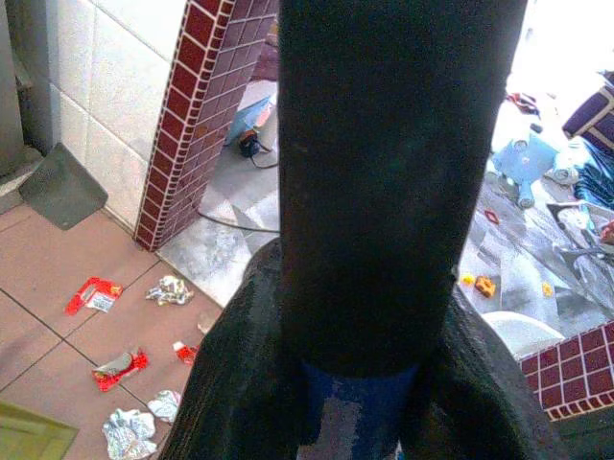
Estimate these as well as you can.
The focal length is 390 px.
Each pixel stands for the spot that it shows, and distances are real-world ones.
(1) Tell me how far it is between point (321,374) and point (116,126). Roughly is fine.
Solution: About 35 in apart.
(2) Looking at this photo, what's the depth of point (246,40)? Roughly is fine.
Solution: The camera is 26 in from point (246,40).
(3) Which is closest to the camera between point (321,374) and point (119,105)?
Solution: Going with point (321,374).
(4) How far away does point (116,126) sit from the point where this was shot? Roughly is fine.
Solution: Around 32 in.
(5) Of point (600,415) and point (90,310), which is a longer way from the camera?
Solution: It would be point (90,310).
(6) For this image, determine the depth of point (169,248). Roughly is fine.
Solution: Around 40 in.
